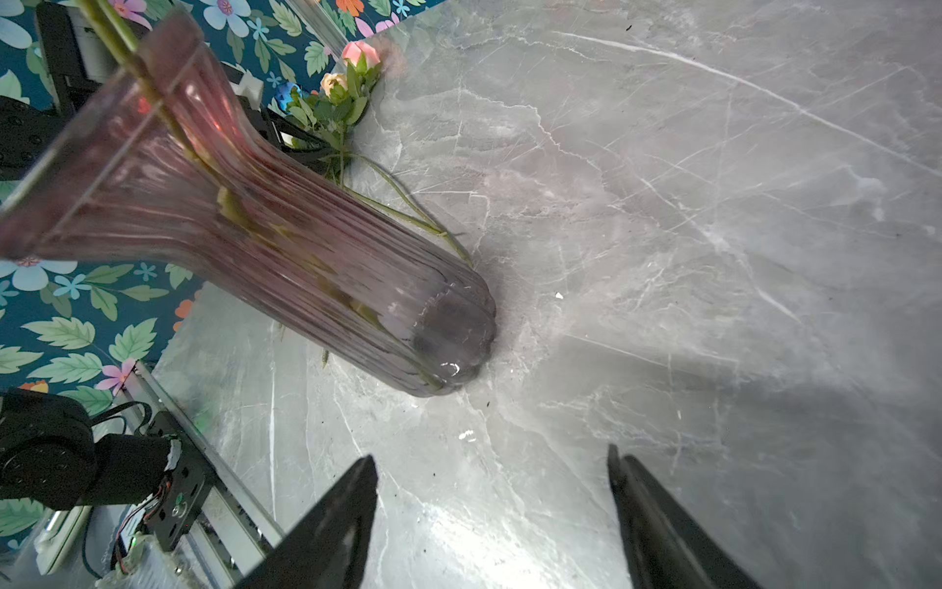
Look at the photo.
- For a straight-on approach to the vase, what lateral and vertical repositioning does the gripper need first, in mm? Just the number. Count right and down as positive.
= [-108, -67]
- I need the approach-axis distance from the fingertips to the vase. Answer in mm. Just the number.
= 33
